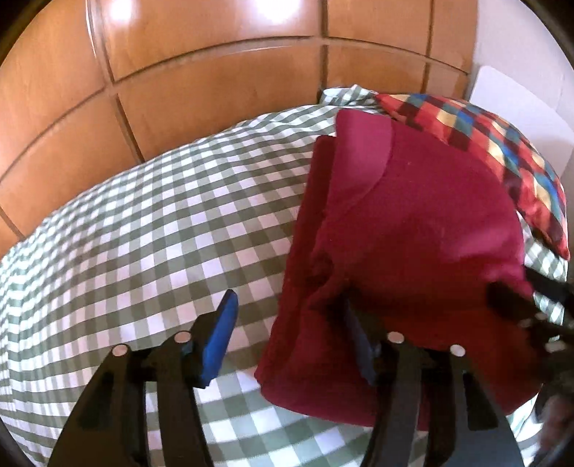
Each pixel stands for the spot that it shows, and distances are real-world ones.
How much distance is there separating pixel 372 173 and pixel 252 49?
34.0 centimetres

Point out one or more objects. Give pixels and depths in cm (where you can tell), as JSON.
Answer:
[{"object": "orange wooden panelling", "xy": [213, 86], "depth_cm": 31.6}, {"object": "green-and-white checked bedspread", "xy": [147, 232], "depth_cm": 19.7}, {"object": "folded crimson garment", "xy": [414, 228], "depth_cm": 11.2}, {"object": "multicoloured checked cushion", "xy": [503, 155]}]

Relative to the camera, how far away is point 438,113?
0.955 ft

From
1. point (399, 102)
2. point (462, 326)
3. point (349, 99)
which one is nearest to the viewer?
point (462, 326)

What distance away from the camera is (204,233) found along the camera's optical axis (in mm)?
191

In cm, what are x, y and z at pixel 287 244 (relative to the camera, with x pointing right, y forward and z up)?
(0.0, 18.3, -0.9)

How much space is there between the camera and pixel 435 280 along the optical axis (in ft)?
0.326

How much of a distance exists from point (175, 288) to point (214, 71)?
34.8 centimetres

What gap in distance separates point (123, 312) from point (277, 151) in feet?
0.811

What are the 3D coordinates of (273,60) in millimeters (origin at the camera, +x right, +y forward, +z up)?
(-25, 324, 317)

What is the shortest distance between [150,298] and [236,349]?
83mm

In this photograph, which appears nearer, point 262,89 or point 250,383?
point 250,383

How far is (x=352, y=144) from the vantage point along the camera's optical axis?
155mm

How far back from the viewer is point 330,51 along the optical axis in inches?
13.62

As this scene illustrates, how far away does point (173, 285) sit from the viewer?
0.524 feet

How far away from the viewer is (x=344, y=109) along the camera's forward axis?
0.191m

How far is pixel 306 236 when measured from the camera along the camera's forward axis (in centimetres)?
14.8

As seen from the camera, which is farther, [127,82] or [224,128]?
[224,128]
